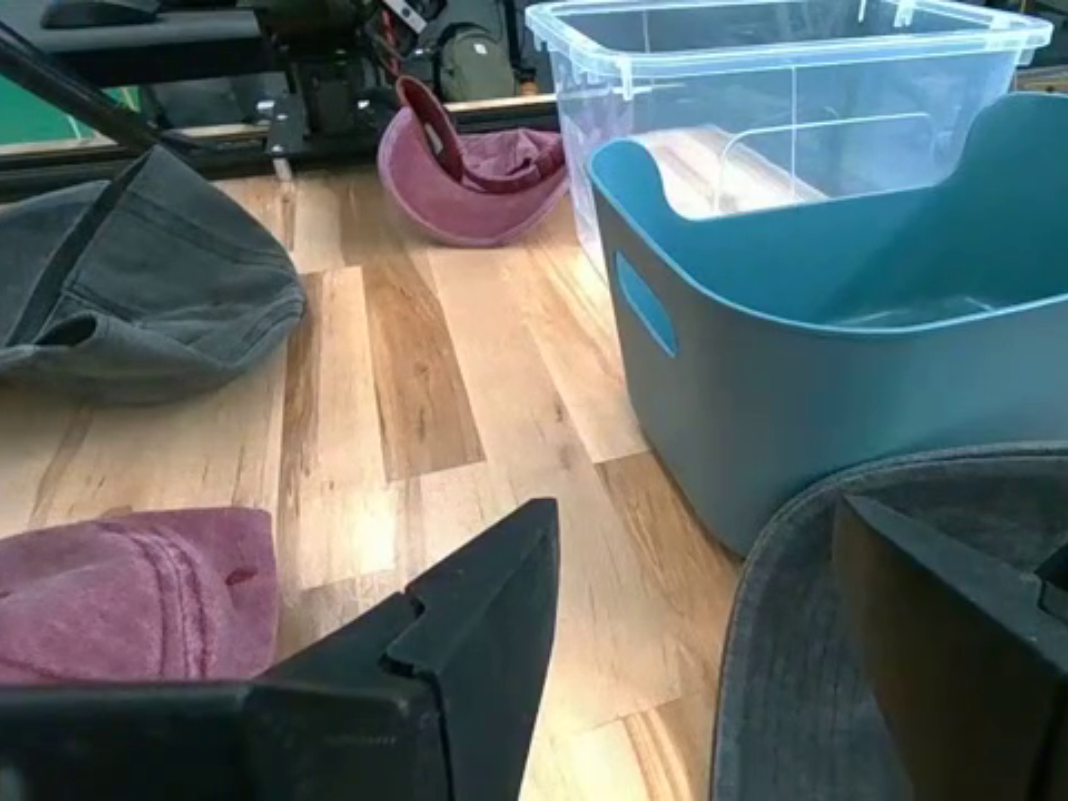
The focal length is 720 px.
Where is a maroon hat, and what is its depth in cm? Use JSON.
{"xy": [477, 185], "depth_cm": 55.3}
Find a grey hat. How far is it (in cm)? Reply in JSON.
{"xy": [110, 292], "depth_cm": 41.5}
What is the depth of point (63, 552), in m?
0.190
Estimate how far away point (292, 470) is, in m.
0.321
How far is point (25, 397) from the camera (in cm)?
36.6
